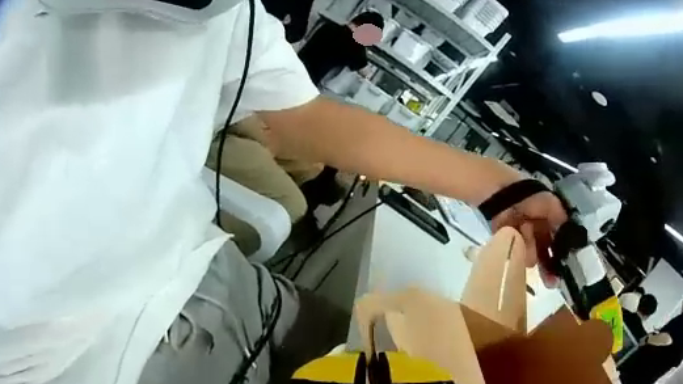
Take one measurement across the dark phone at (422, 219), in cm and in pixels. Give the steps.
True size ≈ 16.8 cm
Endpoints: (380, 190), (448, 237)
Apparent size = √((448 − 380)² + (237 − 190)²) = 83 px
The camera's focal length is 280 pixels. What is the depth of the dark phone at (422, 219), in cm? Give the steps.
Depth = focal length × true size ÷ apparent size = 280 × 16.8 ÷ 83 = 56.7 cm
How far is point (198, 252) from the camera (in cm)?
20.7
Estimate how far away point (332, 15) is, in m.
1.786
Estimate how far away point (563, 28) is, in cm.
175.9
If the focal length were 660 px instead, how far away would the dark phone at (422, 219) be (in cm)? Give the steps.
Depth = focal length × true size ÷ apparent size = 660 × 16.8 ÷ 83 = 133.6 cm
